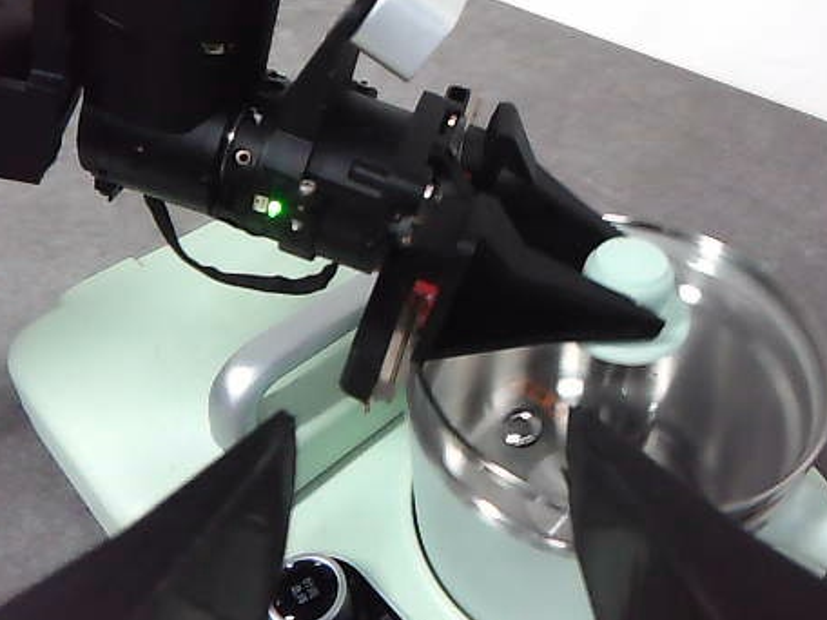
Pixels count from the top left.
**If this image were rotated 180 degrees, which side of the gripper would the knob at 632,278 be on, right or left?**
left

**Assuming grippers parked at each side edge of the image and the closer one picks things up, will the right gripper pick up the knob at 632,278?**
yes

